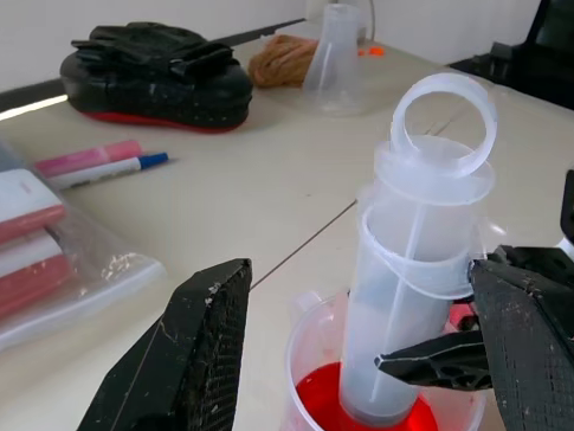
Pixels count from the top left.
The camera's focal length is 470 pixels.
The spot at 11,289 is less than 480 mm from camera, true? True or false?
True.
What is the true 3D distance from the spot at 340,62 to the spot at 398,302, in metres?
The distance is about 0.507 m.
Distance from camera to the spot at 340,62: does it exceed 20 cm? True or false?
True.
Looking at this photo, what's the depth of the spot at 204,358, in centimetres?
I'd say 7.0 cm.
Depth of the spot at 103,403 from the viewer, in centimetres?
I'd say 6.3 cm.
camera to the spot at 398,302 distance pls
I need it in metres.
The depth is 0.157 m.
